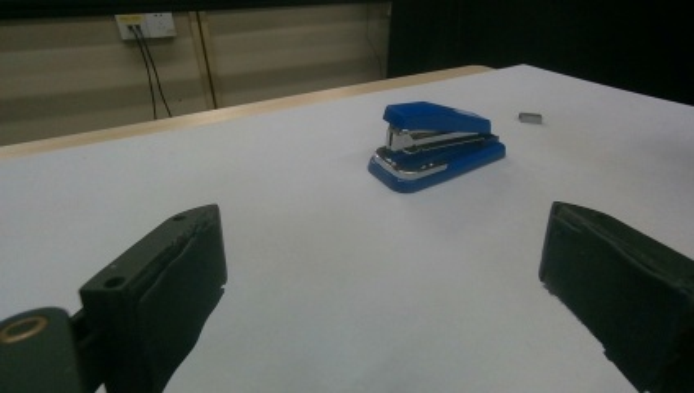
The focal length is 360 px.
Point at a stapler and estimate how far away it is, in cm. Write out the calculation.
Pixel: (442, 143)
Opposite edges: (370, 159), (484, 118)
Size in pixels = sqrt((484 - 370)^2 + (159 - 118)^2) = 121 px
Physical size: about 11.2 cm
Depth = focal length * physical size / size in pixels = 360 * 11.2 / 121 = 33.3 cm
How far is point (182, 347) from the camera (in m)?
0.071
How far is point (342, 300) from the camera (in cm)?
20.2
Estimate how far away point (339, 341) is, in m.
0.181
